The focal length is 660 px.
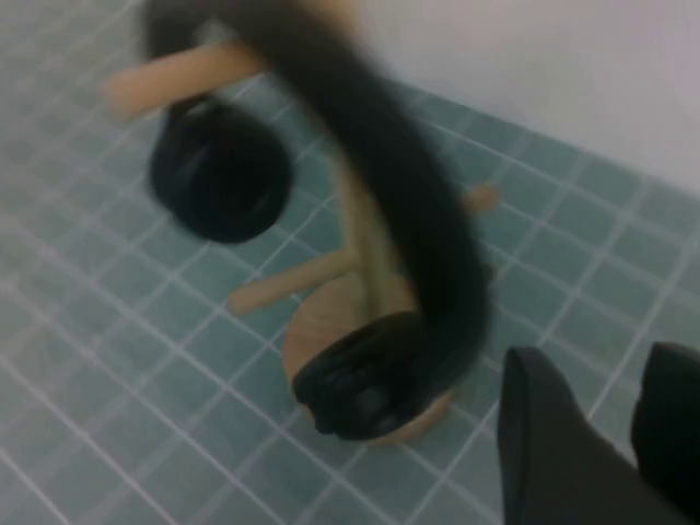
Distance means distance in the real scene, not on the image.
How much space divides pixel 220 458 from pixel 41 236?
0.805ft

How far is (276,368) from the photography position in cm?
43.8

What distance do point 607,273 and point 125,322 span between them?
34.9 cm

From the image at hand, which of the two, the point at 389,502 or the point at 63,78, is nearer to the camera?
the point at 389,502

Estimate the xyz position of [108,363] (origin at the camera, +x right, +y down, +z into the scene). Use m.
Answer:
(-0.157, 0.063, 0.449)

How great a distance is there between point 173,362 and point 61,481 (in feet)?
0.317

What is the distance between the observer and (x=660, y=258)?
0.490 metres

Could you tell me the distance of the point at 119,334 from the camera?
18.23 inches

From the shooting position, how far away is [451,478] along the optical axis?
389 millimetres

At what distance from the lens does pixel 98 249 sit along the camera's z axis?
1.675 ft

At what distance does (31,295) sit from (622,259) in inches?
17.13

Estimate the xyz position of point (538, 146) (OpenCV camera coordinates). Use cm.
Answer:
(16.6, -10.4, 55.7)

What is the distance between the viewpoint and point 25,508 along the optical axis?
392 millimetres

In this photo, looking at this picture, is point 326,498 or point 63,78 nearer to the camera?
point 326,498

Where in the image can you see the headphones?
(405, 209)

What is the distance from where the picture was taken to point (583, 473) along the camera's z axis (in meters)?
0.074

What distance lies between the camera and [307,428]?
1.353 feet
